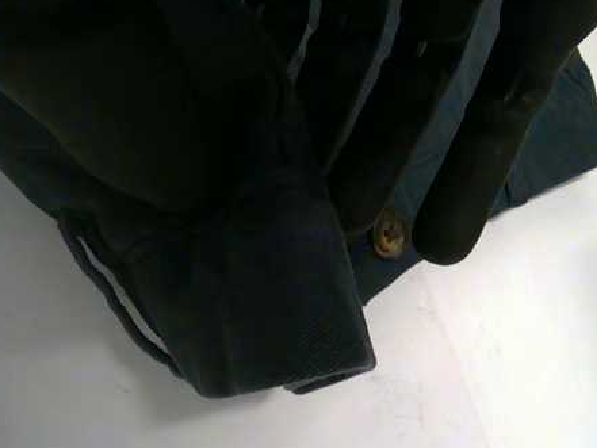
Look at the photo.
(1) What is the distance between point <247, 414> and point <477, 394>, measured point to point? Use centimetres.
Solution: 11.6 centimetres
(2) Checking: how far is point <477, 394> from my camera right now? Use centimetres.
Solution: 23.2 centimetres
(3) Camera-to-point <247, 414> range? Use centimetres.
Solution: 16.5 centimetres
(4) Can you tell how far point <11, 287> is from the camera? Use centimetres.
Solution: 13.9 centimetres
(5) Can you estimate how far point <11, 287> is from point <337, 429>? Use centimetres.
Solution: 11.5 centimetres
(6) I want the one farther from the camera, point <337, 429> or point <121, 318>.
Solution: Point <337, 429>
